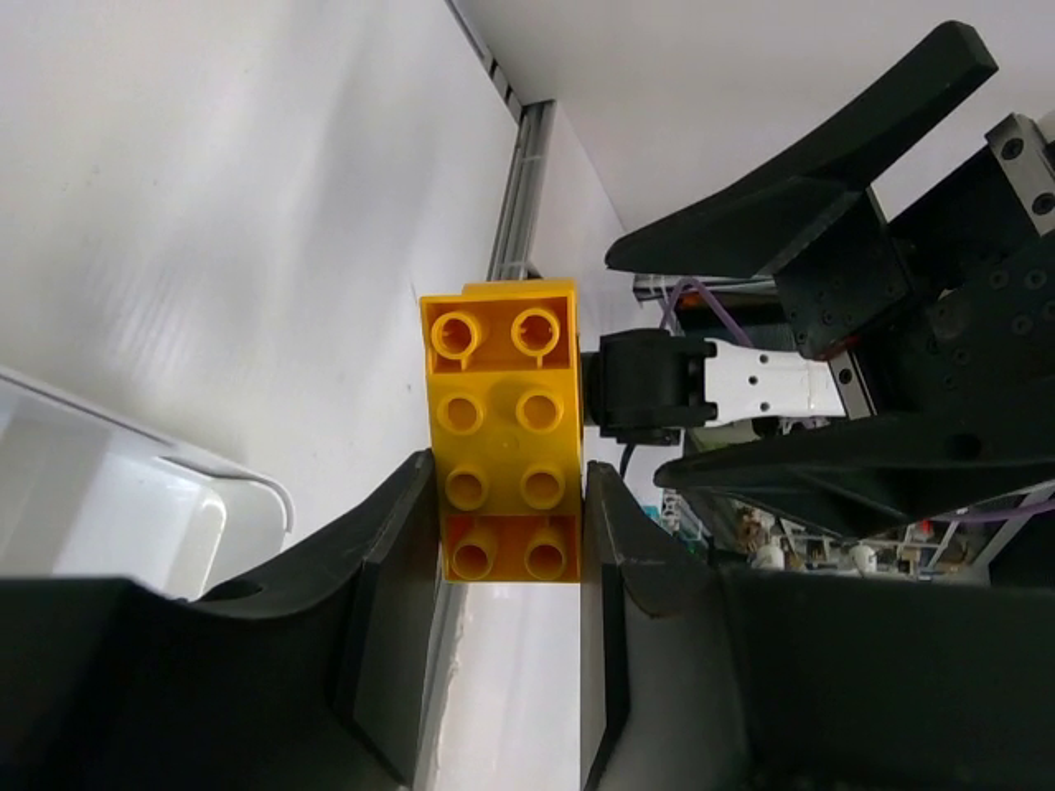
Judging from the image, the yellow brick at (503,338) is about 6 cm long.
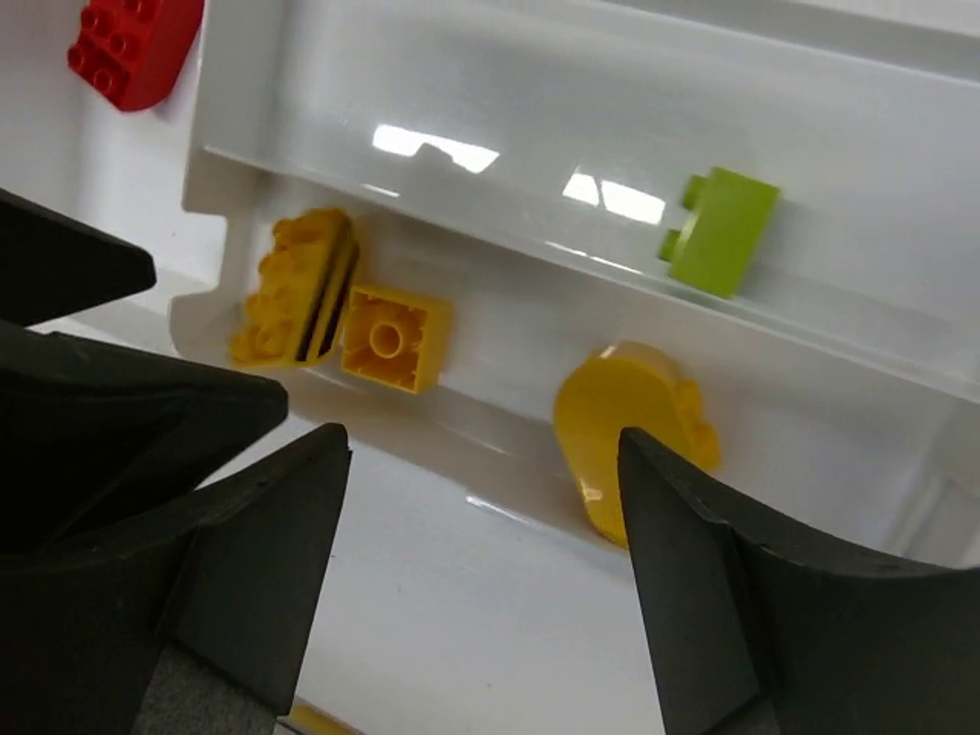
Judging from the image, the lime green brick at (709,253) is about 3 cm long.
